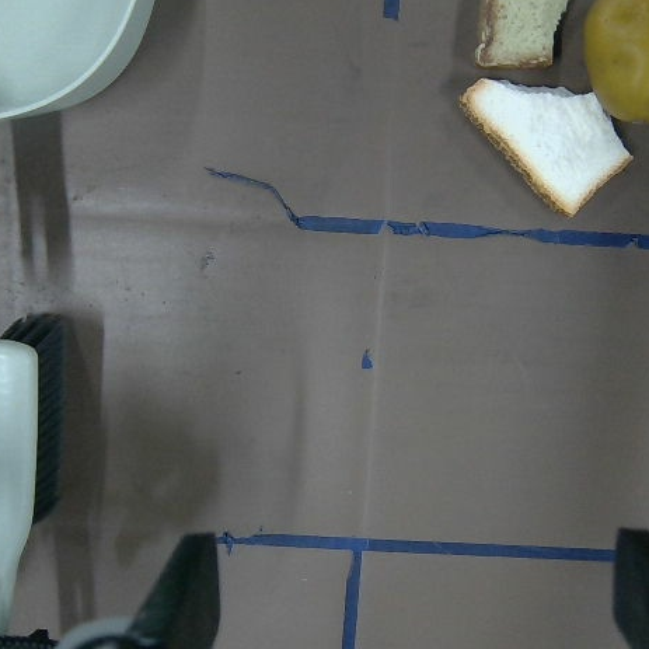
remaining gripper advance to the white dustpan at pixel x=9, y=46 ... 0.29 m
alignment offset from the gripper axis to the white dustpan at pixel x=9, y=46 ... Left by 0.25 m, up by 0.20 m
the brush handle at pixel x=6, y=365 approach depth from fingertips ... 0.25 m
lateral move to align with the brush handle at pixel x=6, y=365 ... Left by 0.24 m
